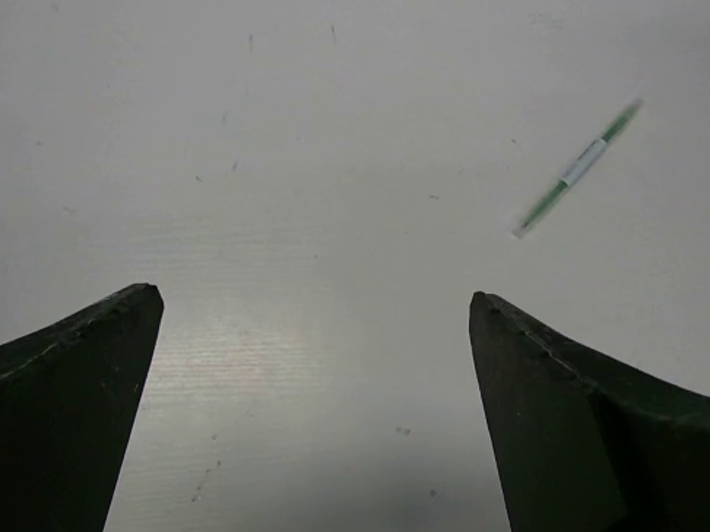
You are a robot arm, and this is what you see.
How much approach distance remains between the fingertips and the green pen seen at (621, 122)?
Still 10.4 inches.
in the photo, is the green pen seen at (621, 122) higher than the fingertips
Yes.
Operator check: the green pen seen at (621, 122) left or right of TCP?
Looks like right.
